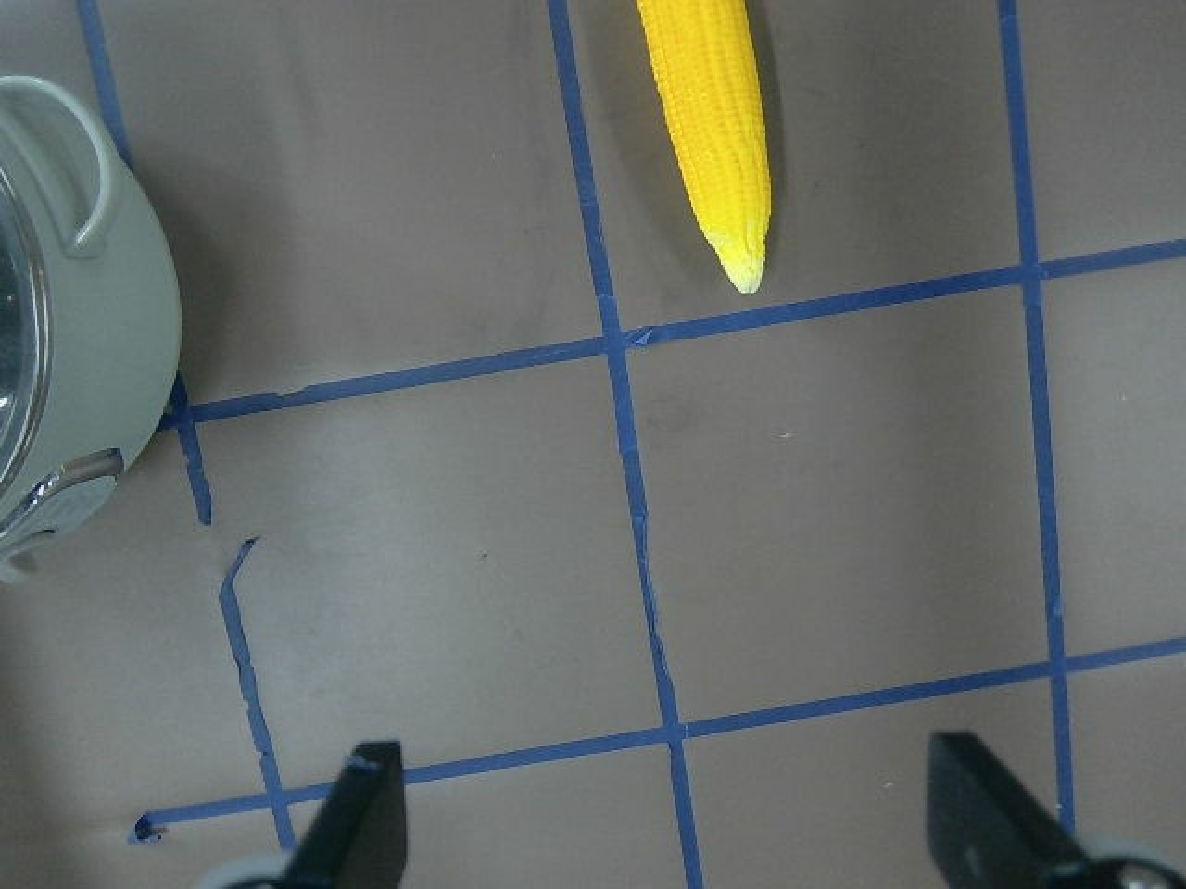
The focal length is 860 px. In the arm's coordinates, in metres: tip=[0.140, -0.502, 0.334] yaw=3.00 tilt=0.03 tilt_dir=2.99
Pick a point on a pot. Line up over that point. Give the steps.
Pot: pixel (88, 282)
Where the gripper would land: (604, 487)
Offset right in the picture ~ -0.220 m
Offset up in the picture ~ 0.111 m
Picture right, in the arm's axes = (cos(yaw), sin(yaw)) = (cos(3.00), sin(3.00)) = (-0.990, 0.141)
Picture up, in the arm's axes = (-sin(yaw), cos(yaw)) = (-0.141, -0.990)
Move = offset right * picture right + offset up * picture up = -0.220 * (-0.990, 0.141) + 0.111 * (-0.141, -0.990) = (0.202, -0.141) m
Target = tip + move = (0.140, -0.502) + (0.202, -0.141) = (0.342, -0.643) m
Length of the move = sqrt(0.202**2 + (-0.141)**2) = 0.246 m
Lined up to begin with (within 0.02 m)? 0.246 >= 0.02, so no
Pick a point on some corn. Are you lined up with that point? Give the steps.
Corn: pixel (697, 37)
Where the gripper would land: (604, 487)
Offset right in the picture ~ 0.048 m
Offset up in the picture ~ 0.226 m
Picture right, in the arm's axes = (cos(yaw), sin(yaw)) = (cos(3.00), sin(3.00)) = (-0.990, 0.141)
Picture up, in the arm's axes = (-sin(yaw), cos(yaw)) = (-0.141, -0.990)
Move = offset right * picture right + offset up * picture up = 0.048 * (-0.990, 0.141) + 0.226 * (-0.141, -0.990) = (-0.079, -0.217) m
Target = tip + move = (0.140, -0.502) + (-0.079, -0.217) = (0.061, -0.719) m
Length of the move = sqrt((-0.079)**2 + (-0.217)**2) = 0.231 m
Lined up (within 0.02 m)? 0.231 >= 0.02, so no
